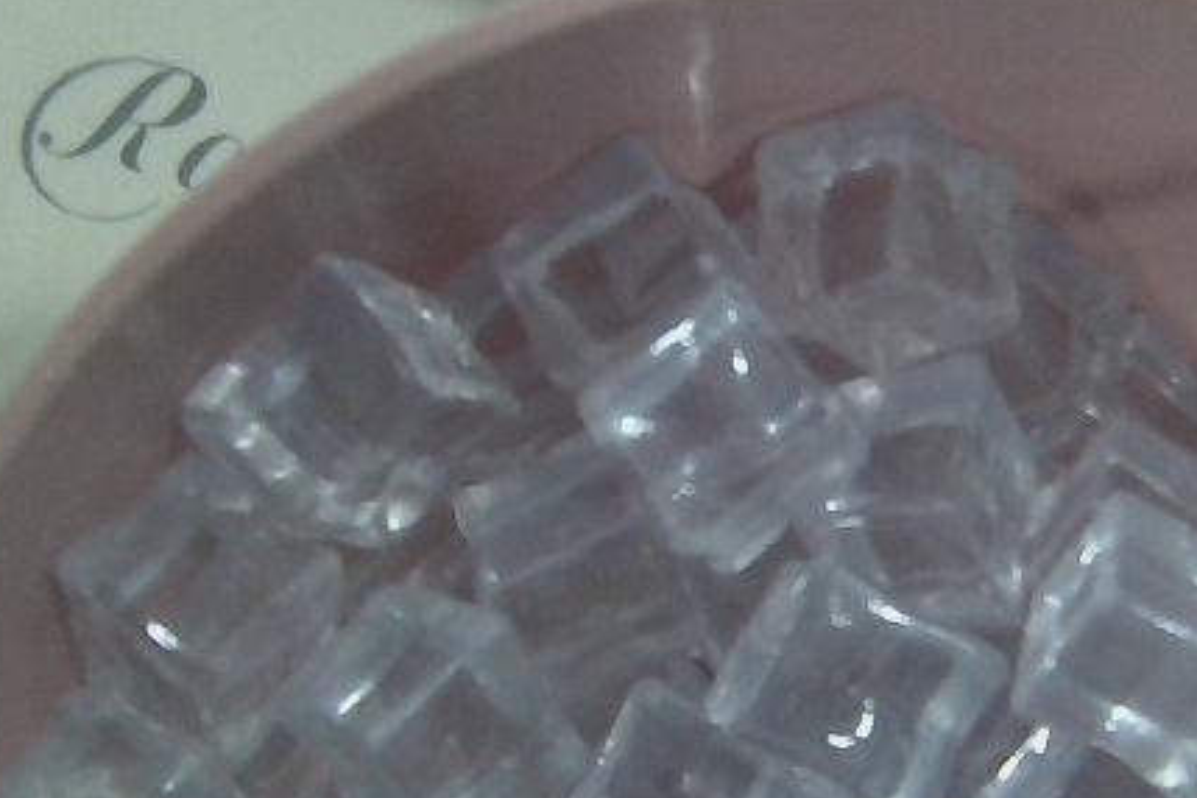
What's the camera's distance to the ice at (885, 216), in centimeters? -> Somewhere near 14.0 cm.
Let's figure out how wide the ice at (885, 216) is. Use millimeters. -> Approximately 30 mm.
